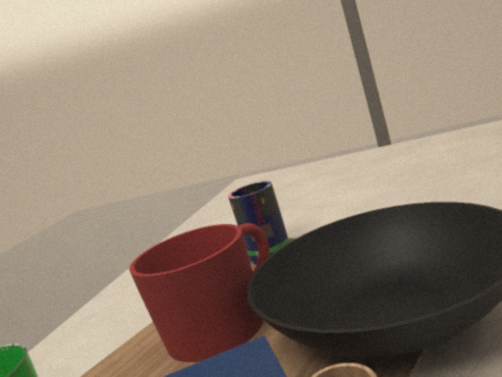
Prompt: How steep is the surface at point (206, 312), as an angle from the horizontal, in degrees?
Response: 86

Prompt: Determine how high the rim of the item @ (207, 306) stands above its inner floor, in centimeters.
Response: 7.0

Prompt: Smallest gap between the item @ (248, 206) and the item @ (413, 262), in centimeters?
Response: 8.5

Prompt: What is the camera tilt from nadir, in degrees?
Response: 77

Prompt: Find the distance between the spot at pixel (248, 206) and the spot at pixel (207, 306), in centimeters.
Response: 15.6

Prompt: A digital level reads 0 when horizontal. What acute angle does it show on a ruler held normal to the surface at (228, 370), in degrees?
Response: 90

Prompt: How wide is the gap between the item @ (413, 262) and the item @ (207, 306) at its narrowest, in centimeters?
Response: 0.7

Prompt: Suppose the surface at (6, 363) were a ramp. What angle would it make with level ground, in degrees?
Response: 89

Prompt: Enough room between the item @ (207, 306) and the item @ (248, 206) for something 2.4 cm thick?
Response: Yes

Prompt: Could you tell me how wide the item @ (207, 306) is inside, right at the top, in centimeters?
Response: 8.3

